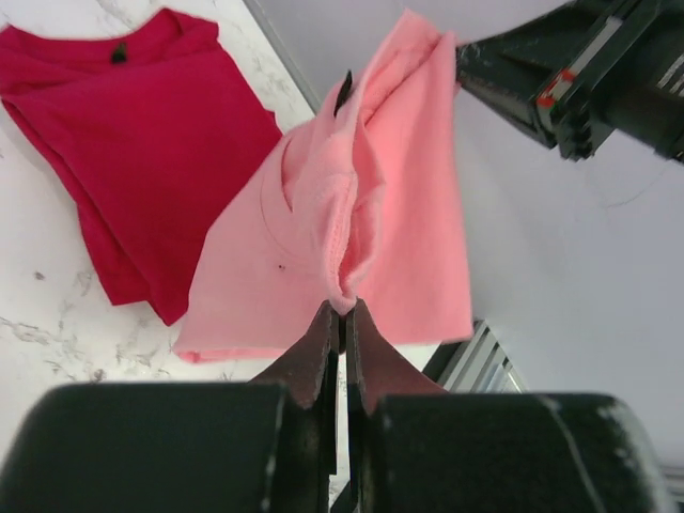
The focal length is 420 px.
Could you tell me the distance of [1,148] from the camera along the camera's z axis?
0.990ft

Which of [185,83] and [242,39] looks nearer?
[185,83]

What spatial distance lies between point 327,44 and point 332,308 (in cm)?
49.0

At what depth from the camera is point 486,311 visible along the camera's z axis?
2.012ft

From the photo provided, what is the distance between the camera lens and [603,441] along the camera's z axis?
0.101 feet

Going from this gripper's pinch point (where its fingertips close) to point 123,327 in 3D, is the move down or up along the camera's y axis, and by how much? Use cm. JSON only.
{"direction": "down", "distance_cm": 3.5}

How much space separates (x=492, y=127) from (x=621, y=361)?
0.345 metres

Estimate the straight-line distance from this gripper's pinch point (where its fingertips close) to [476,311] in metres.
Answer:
0.517

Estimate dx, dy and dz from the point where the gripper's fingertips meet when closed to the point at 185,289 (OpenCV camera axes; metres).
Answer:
(-0.128, 0.006, 0.184)

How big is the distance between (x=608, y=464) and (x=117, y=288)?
1.141ft

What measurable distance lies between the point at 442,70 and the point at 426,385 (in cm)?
20.6

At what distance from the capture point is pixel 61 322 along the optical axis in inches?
11.69

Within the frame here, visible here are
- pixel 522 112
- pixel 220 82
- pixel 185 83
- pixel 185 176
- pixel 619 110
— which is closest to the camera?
pixel 619 110

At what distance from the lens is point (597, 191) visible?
442 mm

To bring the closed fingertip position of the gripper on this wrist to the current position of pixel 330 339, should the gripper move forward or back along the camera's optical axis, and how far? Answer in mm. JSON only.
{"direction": "back", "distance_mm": 45}

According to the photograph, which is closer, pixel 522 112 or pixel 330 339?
pixel 330 339

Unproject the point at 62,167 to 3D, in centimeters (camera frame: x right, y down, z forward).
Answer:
(-20.7, -6.6, 30.1)

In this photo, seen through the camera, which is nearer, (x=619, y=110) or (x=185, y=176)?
(x=619, y=110)

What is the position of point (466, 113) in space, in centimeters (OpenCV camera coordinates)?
(13.5, -16.5, 47.5)

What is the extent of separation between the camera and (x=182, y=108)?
0.376 m

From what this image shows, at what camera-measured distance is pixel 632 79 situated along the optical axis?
0.630ft

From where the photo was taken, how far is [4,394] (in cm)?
26.8

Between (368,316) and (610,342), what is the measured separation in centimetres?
52.8

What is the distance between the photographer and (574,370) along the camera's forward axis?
0.583 meters

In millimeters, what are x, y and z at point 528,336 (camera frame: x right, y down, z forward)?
(258, 111, 596)

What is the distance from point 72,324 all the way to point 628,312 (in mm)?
568

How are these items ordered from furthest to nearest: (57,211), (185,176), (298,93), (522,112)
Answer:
(298,93), (185,176), (57,211), (522,112)
